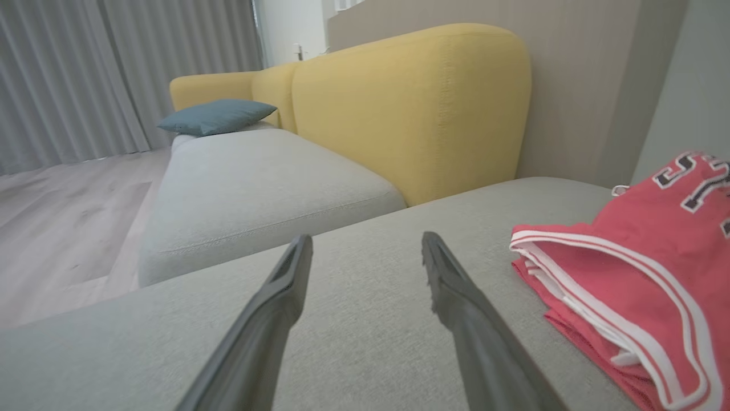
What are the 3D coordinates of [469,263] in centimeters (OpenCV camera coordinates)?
(11.6, 5.1, 30.8)

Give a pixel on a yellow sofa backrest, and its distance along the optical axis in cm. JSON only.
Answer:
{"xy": [410, 109], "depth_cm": 63.7}

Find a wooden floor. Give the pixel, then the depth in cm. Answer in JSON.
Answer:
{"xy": [63, 216], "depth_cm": 146.9}

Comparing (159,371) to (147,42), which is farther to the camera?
(147,42)

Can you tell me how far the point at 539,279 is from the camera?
261 millimetres

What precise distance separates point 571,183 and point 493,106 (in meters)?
0.233

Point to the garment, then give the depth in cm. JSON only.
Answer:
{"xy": [638, 273], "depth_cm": 21.1}

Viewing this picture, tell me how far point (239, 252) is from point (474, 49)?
60.5 centimetres

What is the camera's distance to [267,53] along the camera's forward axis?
288.1 centimetres

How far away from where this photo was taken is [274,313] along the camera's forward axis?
0.235 feet

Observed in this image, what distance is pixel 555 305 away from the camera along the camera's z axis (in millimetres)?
238

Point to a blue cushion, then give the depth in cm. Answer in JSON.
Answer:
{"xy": [217, 116], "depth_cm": 142.6}

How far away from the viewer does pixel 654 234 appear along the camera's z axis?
0.223 meters

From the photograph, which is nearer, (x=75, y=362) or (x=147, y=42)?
(x=75, y=362)

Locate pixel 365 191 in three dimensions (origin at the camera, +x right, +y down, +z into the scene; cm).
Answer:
(0.0, -6.1, 64.4)

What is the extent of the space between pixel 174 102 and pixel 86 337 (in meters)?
2.700

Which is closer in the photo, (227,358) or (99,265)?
(227,358)

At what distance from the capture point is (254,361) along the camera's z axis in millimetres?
60

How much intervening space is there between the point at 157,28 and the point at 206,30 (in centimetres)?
45.2

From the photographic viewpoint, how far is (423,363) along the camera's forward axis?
0.679 ft

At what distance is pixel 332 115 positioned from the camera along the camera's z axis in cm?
103.4
